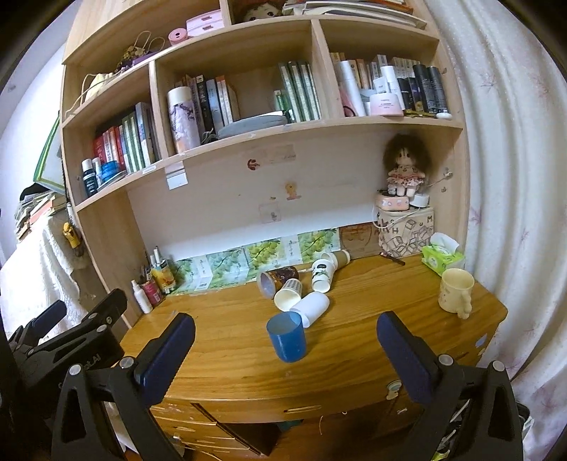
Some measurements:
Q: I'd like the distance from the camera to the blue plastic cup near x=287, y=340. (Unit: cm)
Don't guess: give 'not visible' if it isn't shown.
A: It's about 37.8 centimeters away.
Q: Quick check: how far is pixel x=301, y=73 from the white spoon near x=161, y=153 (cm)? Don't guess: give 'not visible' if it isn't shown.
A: not visible
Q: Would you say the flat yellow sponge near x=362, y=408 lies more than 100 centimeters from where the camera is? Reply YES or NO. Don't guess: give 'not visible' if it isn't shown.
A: not visible
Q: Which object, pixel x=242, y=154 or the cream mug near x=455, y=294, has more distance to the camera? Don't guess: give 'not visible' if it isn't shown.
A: Pixel x=242, y=154 is farther.
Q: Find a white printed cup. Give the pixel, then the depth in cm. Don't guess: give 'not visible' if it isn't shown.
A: x=323, y=275, 60.4 centimeters
